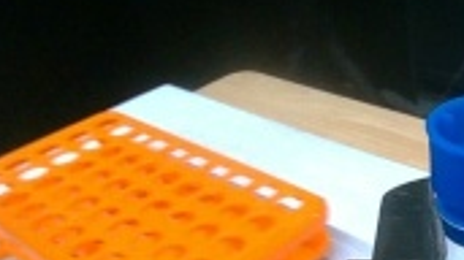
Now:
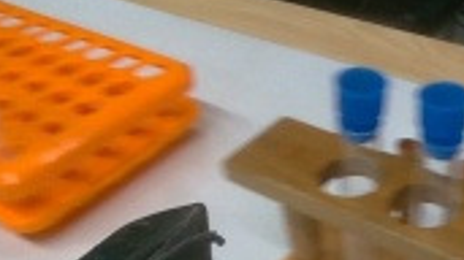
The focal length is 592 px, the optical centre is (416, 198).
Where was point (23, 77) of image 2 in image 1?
[171, 205]
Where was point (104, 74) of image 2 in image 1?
[247, 205]
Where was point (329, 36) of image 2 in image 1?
hidden
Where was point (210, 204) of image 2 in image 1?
out of view
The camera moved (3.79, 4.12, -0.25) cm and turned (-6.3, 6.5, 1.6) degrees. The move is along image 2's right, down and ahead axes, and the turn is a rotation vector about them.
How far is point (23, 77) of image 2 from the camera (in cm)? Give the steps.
Match in image 1: (171, 205)
Lens distortion: too large to triangulate
Depth ≈ 33.2 cm
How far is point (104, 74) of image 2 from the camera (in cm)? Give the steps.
Match in image 1: (247, 205)
Lens distortion: small
Without the rotation = (247, 205) rotated by (6.3, -6.5, -1.6) degrees = (170, 145)
Disparity in y = 145 − 74 = 71 px
Pixels from centre = 145 − 198 = -53 px
Depth = (focal length × move down − pixels from centre × move ahead) / disparity = (592 × 4.12 − (-53) × (-0.25)) / 71 = (2439.04 − 13.25) / 71 = 2425.79 / 71 = 34.2 cm
